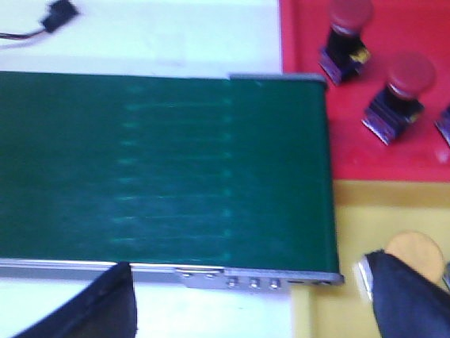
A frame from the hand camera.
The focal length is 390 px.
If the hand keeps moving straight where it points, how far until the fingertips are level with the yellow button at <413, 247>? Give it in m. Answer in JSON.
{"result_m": 0.130}
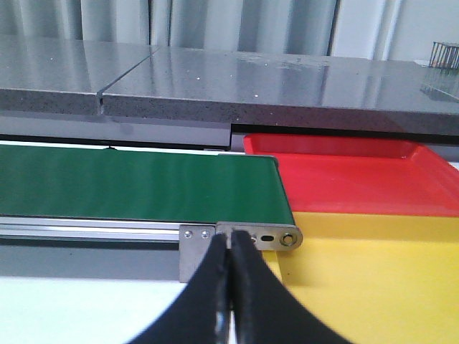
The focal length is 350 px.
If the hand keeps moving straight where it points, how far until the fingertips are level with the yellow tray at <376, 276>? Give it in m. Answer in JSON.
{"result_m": 0.206}
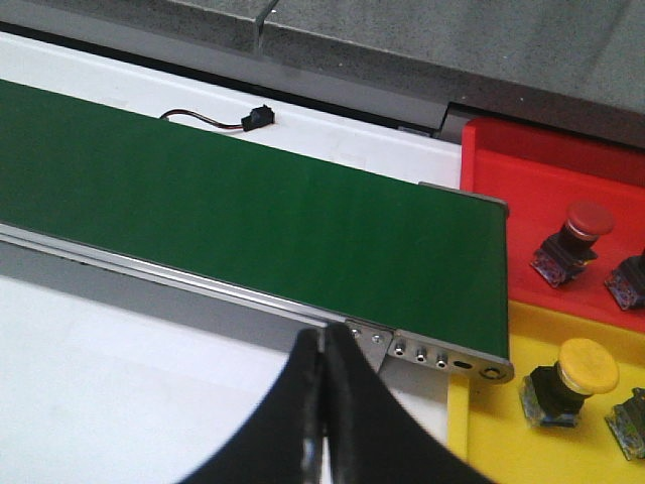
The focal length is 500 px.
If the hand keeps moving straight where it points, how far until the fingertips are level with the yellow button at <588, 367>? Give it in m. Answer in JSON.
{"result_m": 0.171}
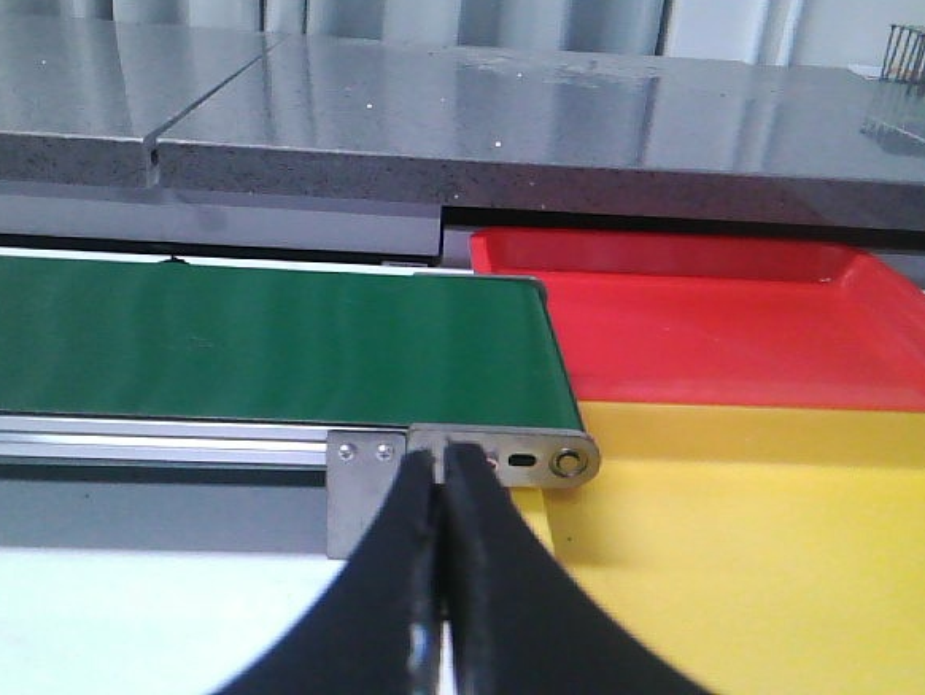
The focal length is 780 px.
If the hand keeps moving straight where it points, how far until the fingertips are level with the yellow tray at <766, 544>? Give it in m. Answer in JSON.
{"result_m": 0.206}
